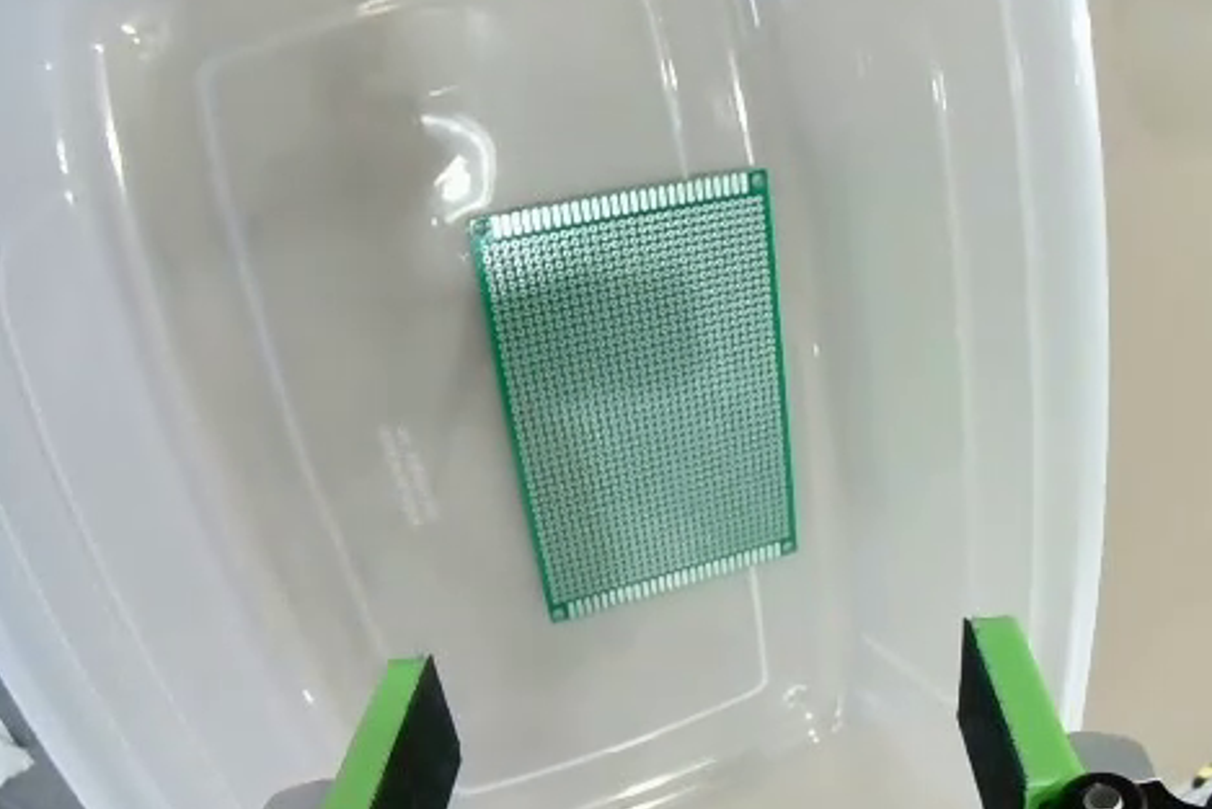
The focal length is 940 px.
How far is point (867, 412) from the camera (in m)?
0.288
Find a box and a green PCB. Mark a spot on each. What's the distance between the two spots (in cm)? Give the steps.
Box: pixel (1045, 249), depth ≈ 17.4 cm
Green PCB: pixel (637, 394), depth ≈ 25.9 cm
Gap in the image plane ≈ 8.8 cm
Depth gap = 25.9 - 17.4 = 8.5 cm
Straight-line distance = sqrt(gap in the image plane^2 + depth gap^2) = sqrt(8.8^2 + 8.5^2) = 12.2 cm
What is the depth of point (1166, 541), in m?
0.366
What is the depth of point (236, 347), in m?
0.220
